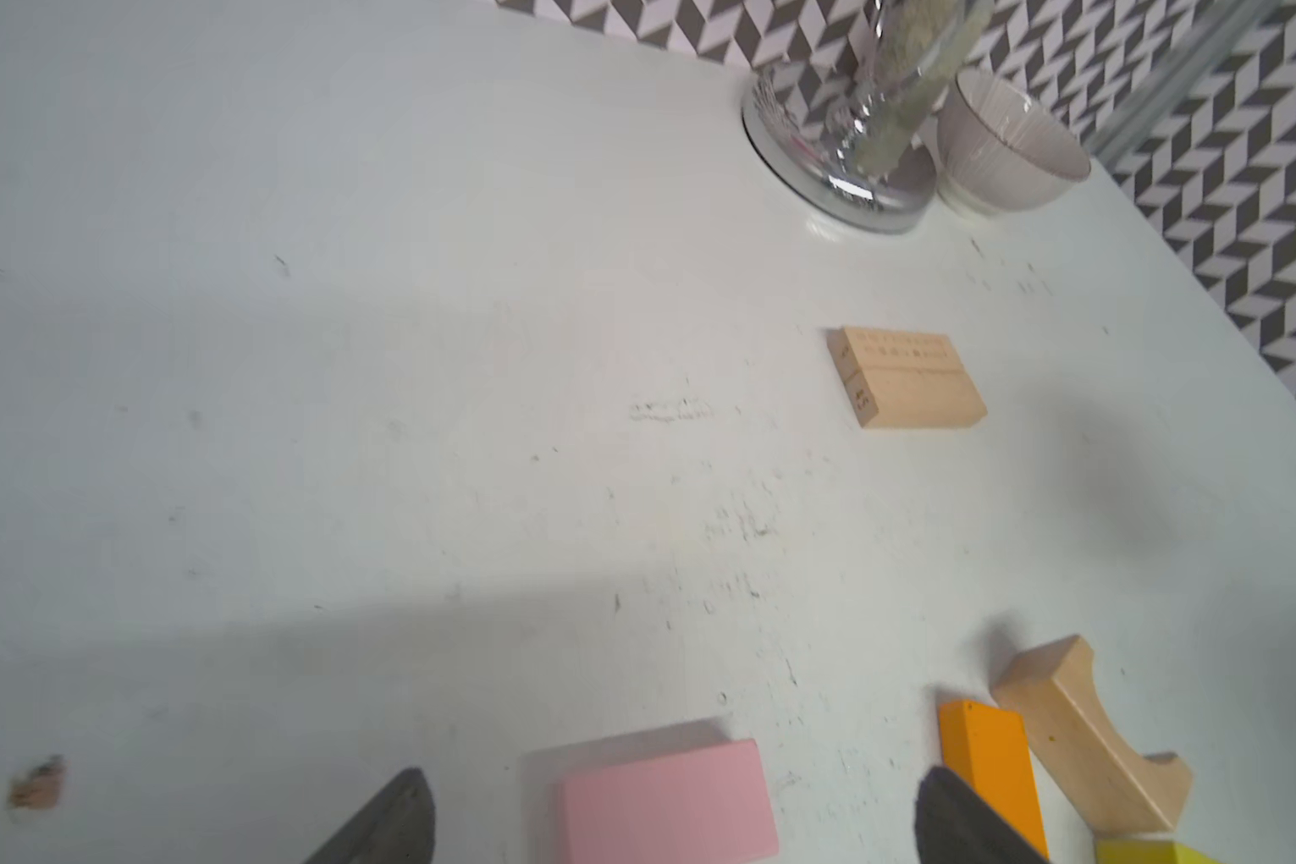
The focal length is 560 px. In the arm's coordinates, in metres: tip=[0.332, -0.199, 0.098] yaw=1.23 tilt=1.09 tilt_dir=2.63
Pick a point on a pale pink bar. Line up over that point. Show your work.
Pale pink bar: pixel (661, 821)
Spot straight below the gripper: (572, 834)
Error right in the image ≈ 0.024 m
Error up in the image ≈ 0.003 m
Image right, in the arm's axes = (cos(yaw), sin(yaw)) = (cos(1.23), sin(1.23)) = (0.334, 0.942)
Image up, in the arm's axes = (-sin(yaw), cos(yaw)) = (-0.942, 0.334)
Move = error right · image right + error up · image up = 0.024 · (0.334, 0.942) + 0.003 · (-0.942, 0.334) = (0.005, 0.024) m
Goal = tip + move = (0.332, -0.199) + (0.005, 0.024) = (0.337, -0.175) m
Length of the move = √(0.005² + 0.024²) = 0.025 m
Already lined up (within 0.02 m)? 0.025 ≥ 0.02, so no
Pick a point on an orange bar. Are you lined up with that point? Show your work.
Orange bar: pixel (983, 733)
Spot straight below the gripper: (572, 834)
Error right in the image ≈ 0.145 m
Error up in the image ≈ 0.032 m
Image right, in the arm's axes = (cos(yaw), sin(yaw)) = (cos(1.23), sin(1.23)) = (0.334, 0.942)
Image up, in the arm's axes = (-sin(yaw), cos(yaw)) = (-0.942, 0.334)
Move = error right · image right + error up · image up = 0.145 · (0.334, 0.942) + 0.032 · (-0.942, 0.334) = (0.018, 0.147) m
Goal = tip + move = (0.332, -0.199) + (0.018, 0.147) = (0.350, -0.052) m
Length of the move = √(0.018² + 0.147²) = 0.148 m
Lined up (within 0.02 m)? 0.148 ≥ 0.02, so no
